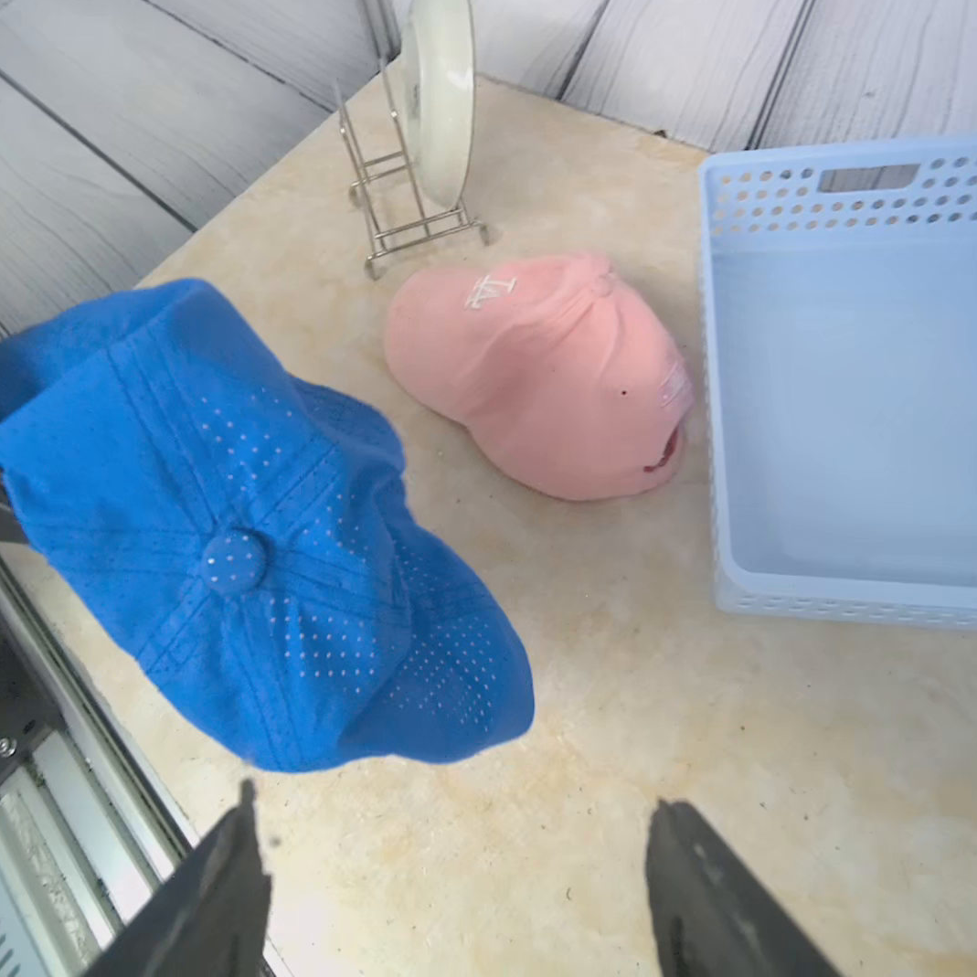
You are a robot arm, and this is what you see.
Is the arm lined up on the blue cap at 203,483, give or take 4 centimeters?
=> No.
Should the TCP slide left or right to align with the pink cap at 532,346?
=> Right.
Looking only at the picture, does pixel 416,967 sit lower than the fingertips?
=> Yes.
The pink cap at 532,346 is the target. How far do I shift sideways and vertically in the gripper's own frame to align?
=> Right by 4.5 centimeters, down by 3.5 centimeters.
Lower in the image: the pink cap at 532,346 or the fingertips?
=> The fingertips.
